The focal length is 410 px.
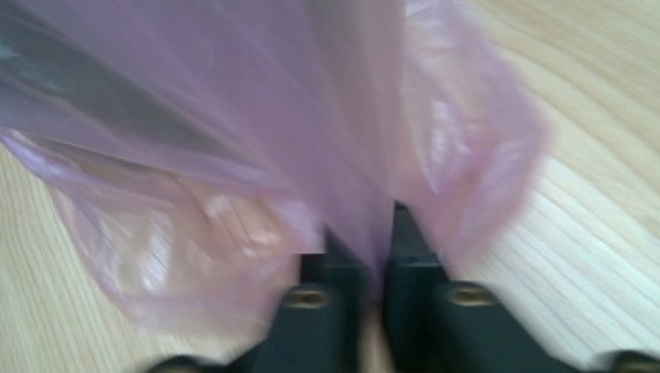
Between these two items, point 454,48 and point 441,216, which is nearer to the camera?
point 441,216

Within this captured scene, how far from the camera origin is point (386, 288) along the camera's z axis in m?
0.081

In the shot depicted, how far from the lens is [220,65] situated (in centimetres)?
17.7

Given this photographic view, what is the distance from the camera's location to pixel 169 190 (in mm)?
163

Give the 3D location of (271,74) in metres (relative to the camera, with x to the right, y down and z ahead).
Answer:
(-0.024, -0.046, 0.171)

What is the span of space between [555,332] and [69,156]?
0.649ft

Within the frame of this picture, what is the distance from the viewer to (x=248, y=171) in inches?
6.26

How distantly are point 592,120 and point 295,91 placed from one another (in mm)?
116

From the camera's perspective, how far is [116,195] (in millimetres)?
165

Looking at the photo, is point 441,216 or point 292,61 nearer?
point 441,216

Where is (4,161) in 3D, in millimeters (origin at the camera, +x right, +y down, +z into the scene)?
(-149, -11, 186)

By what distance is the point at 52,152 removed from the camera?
0.177 m

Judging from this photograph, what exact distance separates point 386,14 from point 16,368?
0.199 metres

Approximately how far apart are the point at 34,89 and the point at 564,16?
0.238m

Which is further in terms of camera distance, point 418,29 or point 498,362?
point 418,29

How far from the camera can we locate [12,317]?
15.1cm

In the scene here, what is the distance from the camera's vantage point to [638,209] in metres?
0.141

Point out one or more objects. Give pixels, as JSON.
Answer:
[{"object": "bag", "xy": [307, 144]}]
